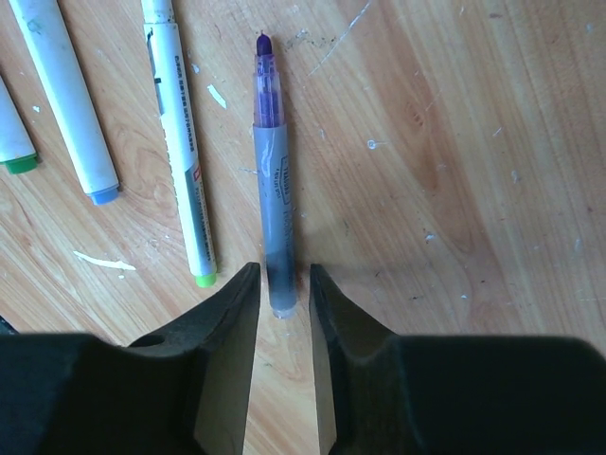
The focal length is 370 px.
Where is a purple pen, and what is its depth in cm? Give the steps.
Location: (272, 174)
Edge pixels: (258, 177), (289, 175)
Size in pixels = sqrt((289 - 258)**2 + (177 - 175)**2) = 31 px
Actual size ~ 1.1 cm
Distance from the camera = focal length * actual size / size in pixels = 370 * 1.1 / 31 = 13.1 cm
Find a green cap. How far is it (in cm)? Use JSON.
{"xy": [206, 280], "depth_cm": 15.6}
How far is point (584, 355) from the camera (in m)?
0.03
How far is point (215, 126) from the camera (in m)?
0.13
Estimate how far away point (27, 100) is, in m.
0.14
